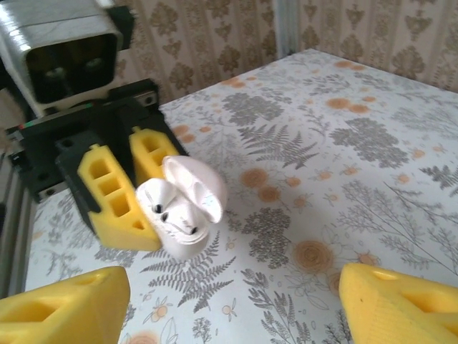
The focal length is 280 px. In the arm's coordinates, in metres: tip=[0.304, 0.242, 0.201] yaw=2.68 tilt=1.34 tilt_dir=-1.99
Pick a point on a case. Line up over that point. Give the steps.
Case: pixel (186, 222)
Spot straight below the gripper: below the image
Error right in the image ≈ -0.025 m
Error up in the image ≈ 0.040 m
Image right, in the arm's axes = (cos(yaw), sin(yaw)) = (cos(2.68), sin(2.68)) = (-0.895, 0.445)
Image up, in the arm's axes = (-sin(yaw), cos(yaw)) = (-0.445, -0.895)
Move = error right × image right + error up × image up = -0.025 × (-0.895, 0.445) + 0.040 × (-0.445, -0.895) = (0.005, -0.047) m
New position = tip + move = (0.304, 0.242) + (0.005, -0.047) = (0.309, 0.195) m
Distance to move = √(0.005² + (-0.047)²) = 0.047 m
Lined up before moving (within 0.02 m)? 0.047 ≥ 0.02, so no
